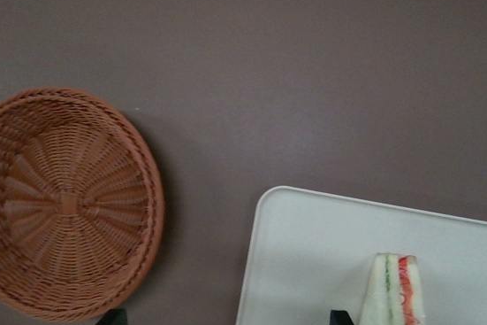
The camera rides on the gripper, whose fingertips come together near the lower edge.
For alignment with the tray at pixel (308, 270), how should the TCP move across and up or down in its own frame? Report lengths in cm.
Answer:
right: 7.9; down: 7.8
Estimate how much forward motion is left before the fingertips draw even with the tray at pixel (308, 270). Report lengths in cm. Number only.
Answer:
26.7
